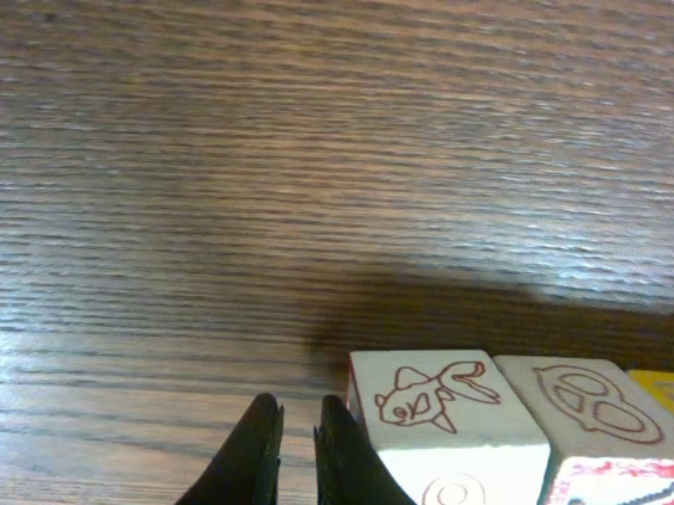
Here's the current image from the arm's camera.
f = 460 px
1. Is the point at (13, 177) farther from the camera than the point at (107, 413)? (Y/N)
N
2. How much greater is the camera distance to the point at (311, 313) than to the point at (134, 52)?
0.022 metres
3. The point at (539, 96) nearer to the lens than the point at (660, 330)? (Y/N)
Y
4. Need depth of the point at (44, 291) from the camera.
0.091 metres
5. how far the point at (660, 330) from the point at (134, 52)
0.124 metres
